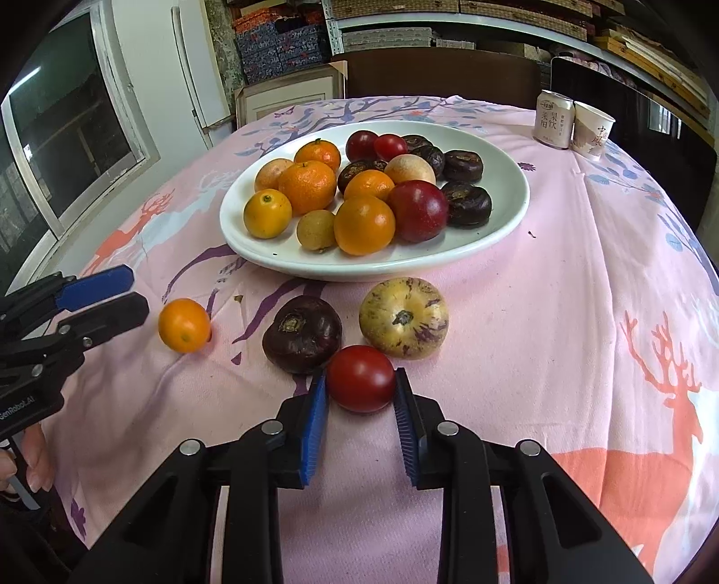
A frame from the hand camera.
Depth reading at the spot at pixel (325, 291)? Use inches.
~6.5 inches

From this vantage point, how far off is the spot at pixel (498, 130)? Use inches.
~13.1 inches

Is distance camera to the spot at pixel (418, 226) smaller than 10 inches? Reply YES or NO.
YES

In this picture, how far from the camera is the spot at pixel (208, 295)? Use inches.
~7.4 inches

How far from the camera would you say the spot at pixel (347, 435) is? Use inches.
~4.6 inches

Q: distance between the spot at pixel (208, 295) and the spot at pixel (438, 259)? Use inches.
~6.5 inches

depth of the spot at pixel (438, 259)
Use inches.
~5.0 inches

Give the depth of the spot at pixel (147, 384) relative to the camera. Use inches.
~5.6 inches

